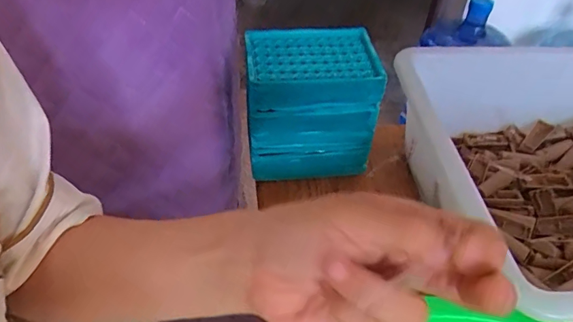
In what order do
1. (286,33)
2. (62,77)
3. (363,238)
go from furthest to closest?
(286,33) > (62,77) > (363,238)

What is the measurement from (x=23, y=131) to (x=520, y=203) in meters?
0.434

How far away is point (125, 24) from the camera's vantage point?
1.303 ft

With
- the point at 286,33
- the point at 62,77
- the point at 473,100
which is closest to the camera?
the point at 62,77

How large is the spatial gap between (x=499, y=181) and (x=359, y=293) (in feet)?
1.187

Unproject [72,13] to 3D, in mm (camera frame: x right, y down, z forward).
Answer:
(-186, -129, 393)

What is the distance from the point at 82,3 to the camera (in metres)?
0.391

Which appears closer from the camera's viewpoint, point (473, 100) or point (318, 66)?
point (318, 66)

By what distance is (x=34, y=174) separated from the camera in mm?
283

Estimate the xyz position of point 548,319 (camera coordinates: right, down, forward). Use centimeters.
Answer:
(15.9, 9.7, 27.4)

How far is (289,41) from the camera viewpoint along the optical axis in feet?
1.539

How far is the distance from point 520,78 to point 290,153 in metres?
0.309

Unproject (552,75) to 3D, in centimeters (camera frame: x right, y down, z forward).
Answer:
(32.4, -10.4, 54.7)

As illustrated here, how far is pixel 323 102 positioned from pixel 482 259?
0.289m

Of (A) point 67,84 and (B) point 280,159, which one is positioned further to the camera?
(B) point 280,159

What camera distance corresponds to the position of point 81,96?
1.425ft

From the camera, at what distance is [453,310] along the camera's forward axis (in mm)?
277

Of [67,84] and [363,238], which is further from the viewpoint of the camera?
[67,84]

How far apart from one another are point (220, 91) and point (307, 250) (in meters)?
0.301

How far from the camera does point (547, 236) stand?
0.436m

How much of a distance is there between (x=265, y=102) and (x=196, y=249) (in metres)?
0.237

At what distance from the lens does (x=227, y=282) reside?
0.217 meters

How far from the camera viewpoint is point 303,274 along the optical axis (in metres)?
0.192
